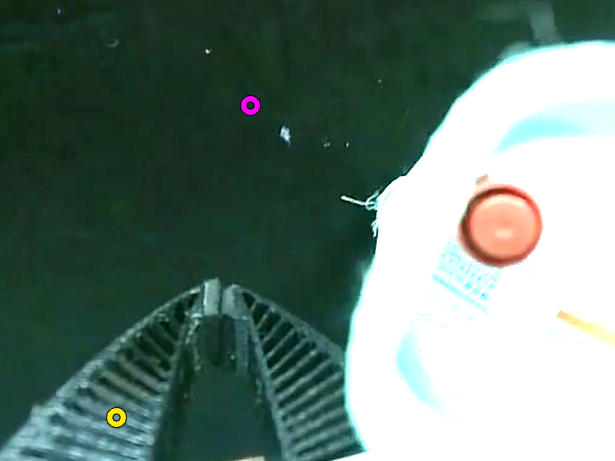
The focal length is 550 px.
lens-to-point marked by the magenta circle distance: 10.2 inches.
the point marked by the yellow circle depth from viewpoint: 3.5 inches.
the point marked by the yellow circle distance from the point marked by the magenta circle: 7.6 inches.
